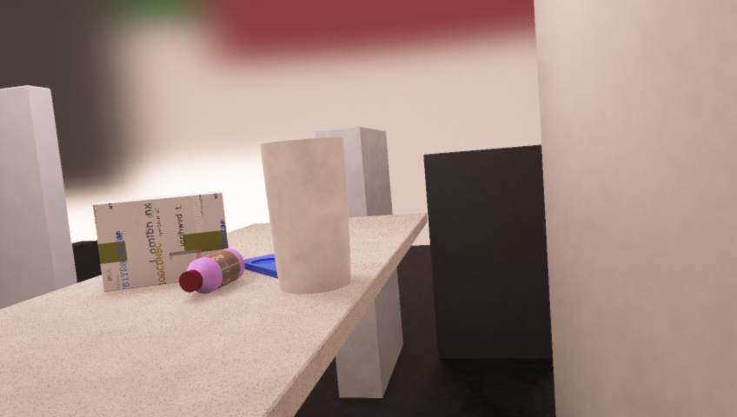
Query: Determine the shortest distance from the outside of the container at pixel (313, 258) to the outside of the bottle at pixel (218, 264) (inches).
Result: Approximately 3.1 in.
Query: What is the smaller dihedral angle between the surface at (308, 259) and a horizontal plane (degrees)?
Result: Approximately 87 degrees.
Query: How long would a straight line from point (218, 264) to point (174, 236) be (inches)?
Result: Approximately 5.4 in.
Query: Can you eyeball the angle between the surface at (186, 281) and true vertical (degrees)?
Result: Approximately 0 degrees.
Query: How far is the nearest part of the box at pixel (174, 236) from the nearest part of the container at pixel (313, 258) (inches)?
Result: Approximately 5.4 in.
